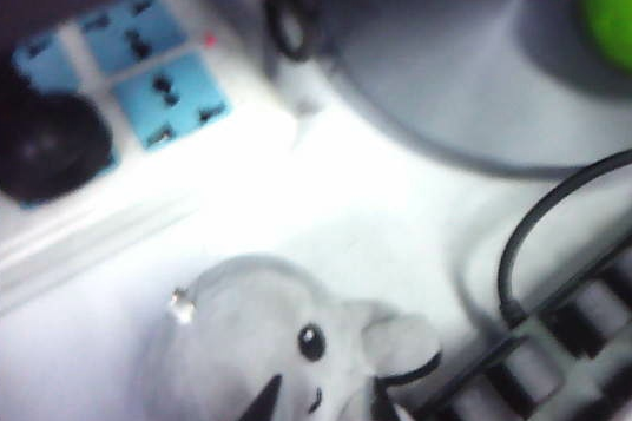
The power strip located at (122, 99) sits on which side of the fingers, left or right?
Left.
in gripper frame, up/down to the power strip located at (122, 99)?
Up: 0.6 centimeters.
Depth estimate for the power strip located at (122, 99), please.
About 19.7 centimeters.
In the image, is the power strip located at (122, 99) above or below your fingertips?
Above.
